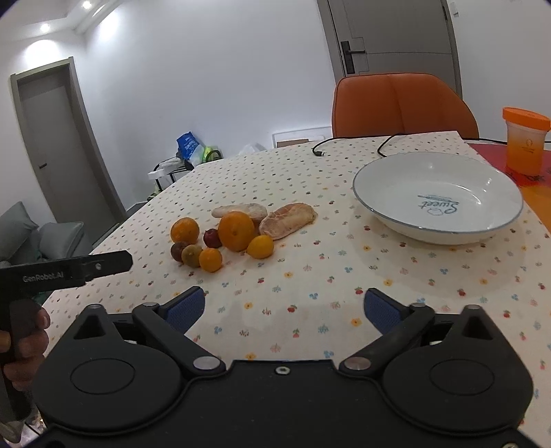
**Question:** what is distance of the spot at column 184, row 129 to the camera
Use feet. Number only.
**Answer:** 6.5

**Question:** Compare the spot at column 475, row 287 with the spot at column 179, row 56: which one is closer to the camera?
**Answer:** spot at column 475, row 287

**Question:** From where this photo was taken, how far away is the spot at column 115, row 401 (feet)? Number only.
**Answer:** 0.1

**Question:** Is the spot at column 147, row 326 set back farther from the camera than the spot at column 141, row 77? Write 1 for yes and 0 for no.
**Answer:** 0

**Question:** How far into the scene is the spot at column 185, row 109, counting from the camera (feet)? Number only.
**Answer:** 6.1

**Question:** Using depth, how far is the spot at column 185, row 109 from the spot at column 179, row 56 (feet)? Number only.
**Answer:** 1.5

